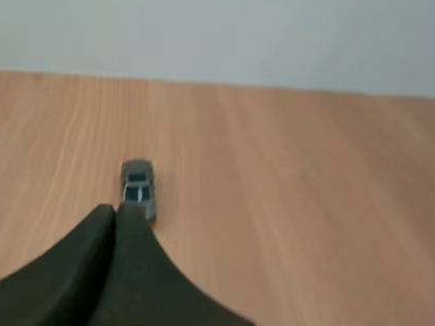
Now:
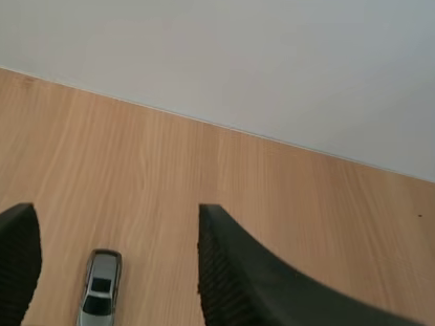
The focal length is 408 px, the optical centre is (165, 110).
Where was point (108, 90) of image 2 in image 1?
[110, 70]
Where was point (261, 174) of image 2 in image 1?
[263, 108]
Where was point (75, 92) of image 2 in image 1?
[82, 77]
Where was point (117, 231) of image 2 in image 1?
[143, 156]
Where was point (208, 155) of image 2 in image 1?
[211, 102]
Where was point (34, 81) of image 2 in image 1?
[43, 74]
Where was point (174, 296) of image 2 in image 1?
[209, 192]
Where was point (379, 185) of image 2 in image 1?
[374, 104]
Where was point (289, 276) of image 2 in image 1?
on the gripper
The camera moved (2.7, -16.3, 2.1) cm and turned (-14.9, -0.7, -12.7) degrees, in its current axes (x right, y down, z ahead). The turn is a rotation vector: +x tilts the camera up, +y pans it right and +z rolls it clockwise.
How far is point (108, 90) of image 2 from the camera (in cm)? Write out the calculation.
In image 1: (110, 70)
Lens distortion: small
With the camera's turn undone = (110, 70) rotated by (14.9, 0.7, 12.7) degrees = (135, -53)
Disparity in y = -53 - 90 = -143 px
Pixels from centre = -53 - 110 = -163 px
Depth = (focal length * move down - pixels from centre * move ahead) / disparity = (408 * (-16.3) - (-163) * 2.1) / (-143) = (-6650.4 - (-342.3)) / (-143) = -6308.1 / (-143) = 44.1 cm
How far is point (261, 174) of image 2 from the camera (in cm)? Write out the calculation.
In image 1: (263, 108)
Lens distortion: small
With the camera's turn undone = (263, 108) rotated by (14.9, 0.7, 12.7) degrees = (281, 23)
Disparity in y = 23 - 174 = -151 px
Pixels from centre = 23 - 110 = -87 px
Depth = (focal length * move down - pixels from centre * move ahead) / disparity = (408 * (-16.3) - (-87) * 2.1) / (-151) = (-6650.4 - (-182.7)) / (-151) = -6467.7 / (-151) = 42.8 cm
